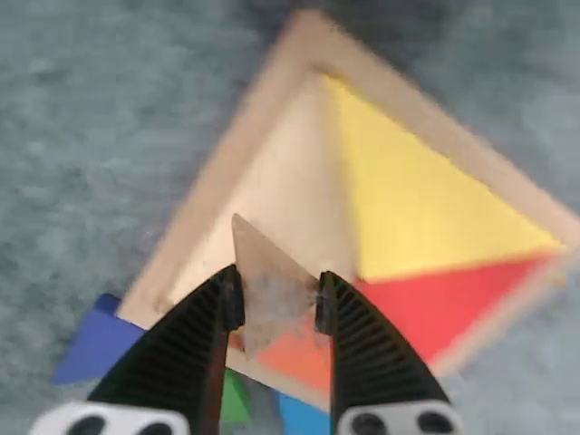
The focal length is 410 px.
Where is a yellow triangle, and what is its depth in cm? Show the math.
Pixel: (423, 217)
Endpoints: (362, 277), (447, 159)
Apparent size = sqrt((447 - 362)^2 + (277 - 159)^2) = 145 px
Physical size: about 4.8 cm
Depth = focal length * physical size / apparent size = 410 * 4.8 / 145 = 13.6 cm
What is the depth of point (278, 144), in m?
0.124
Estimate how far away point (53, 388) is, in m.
0.171
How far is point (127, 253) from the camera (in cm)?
14.3
